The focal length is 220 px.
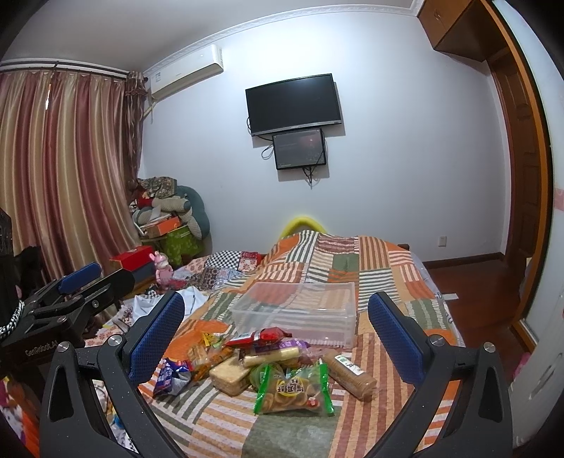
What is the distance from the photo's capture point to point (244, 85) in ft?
5.170

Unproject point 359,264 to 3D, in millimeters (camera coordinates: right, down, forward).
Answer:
(324, 120, 798)

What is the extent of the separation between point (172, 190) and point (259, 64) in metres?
1.444

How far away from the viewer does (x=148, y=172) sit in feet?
6.835

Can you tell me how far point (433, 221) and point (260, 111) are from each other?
67.25 inches

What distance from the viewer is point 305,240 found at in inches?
38.93

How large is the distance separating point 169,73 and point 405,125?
223.3 centimetres

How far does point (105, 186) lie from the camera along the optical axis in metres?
1.489

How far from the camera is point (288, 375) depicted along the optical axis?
1.021ft

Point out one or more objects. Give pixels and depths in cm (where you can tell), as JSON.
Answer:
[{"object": "clear bin", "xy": [300, 314]}, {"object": "bed", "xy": [353, 261], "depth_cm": 82.5}, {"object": "heaped snacks", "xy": [270, 369], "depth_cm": 28.8}]

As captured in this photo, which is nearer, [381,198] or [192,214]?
[381,198]

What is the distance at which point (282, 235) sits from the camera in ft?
6.066

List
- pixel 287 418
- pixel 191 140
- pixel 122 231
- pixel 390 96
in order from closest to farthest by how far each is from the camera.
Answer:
pixel 287 418 → pixel 390 96 → pixel 122 231 → pixel 191 140

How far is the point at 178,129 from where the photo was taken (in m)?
1.852

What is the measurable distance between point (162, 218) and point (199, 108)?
42.76 inches

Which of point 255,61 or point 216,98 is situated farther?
point 216,98

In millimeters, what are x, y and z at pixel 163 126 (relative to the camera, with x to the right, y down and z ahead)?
(-1189, -1135, 1884)

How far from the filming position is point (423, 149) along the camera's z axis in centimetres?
135.7
